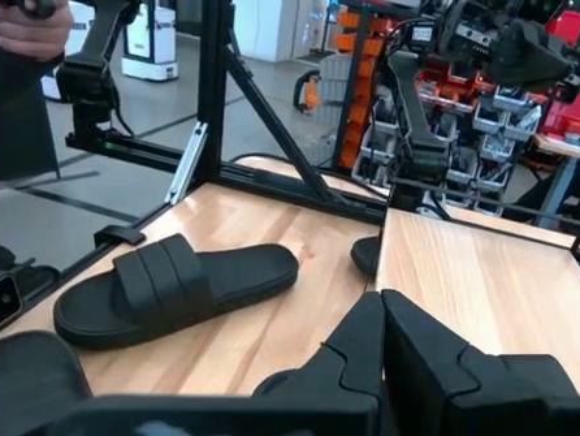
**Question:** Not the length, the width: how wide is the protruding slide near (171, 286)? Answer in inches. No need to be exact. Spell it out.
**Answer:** four inches

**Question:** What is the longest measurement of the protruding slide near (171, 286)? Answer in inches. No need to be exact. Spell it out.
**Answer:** ten inches

